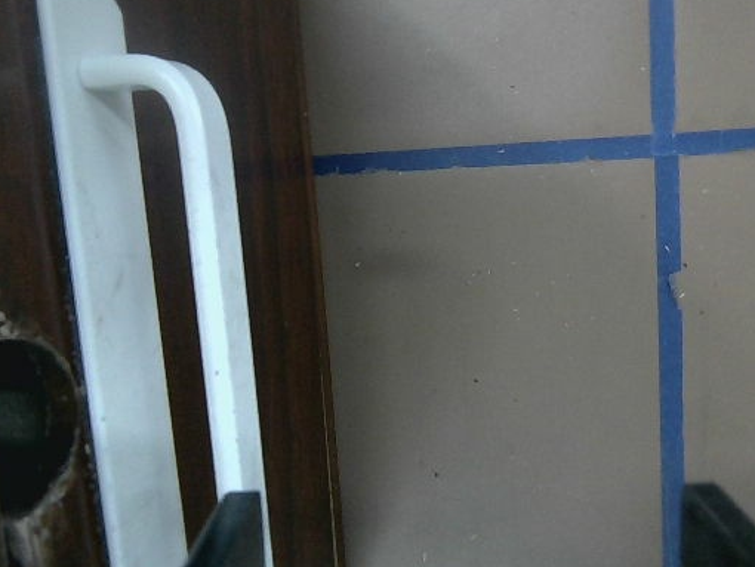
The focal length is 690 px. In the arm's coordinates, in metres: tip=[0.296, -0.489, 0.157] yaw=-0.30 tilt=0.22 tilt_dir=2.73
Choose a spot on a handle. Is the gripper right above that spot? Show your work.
Handle: at (92, 73)
Where the gripper would land: (522, 350)
Offset right in the picture ~ -0.085 m
Offset up in the picture ~ 0.101 m
Picture right, in the arm's axes = (cos(yaw), sin(yaw)) = (cos(-0.30), sin(-0.30)) = (0.955, -0.296)
Picture up, in the arm's axes = (-sin(yaw), cos(yaw)) = (0.296, 0.955)
Move = offset right * picture right + offset up * picture up = -0.085 * (0.955, -0.296) + 0.101 * (0.296, 0.955) = (-0.051, 0.122) m
Goal = tip + move = (0.296, -0.489) + (-0.051, 0.122) = (0.245, -0.367) m
Distance to move = sqrt((-0.051)**2 + 0.122**2) = 0.132 m
Lined up (within 0.02 m)? 0.132 >= 0.02, so no
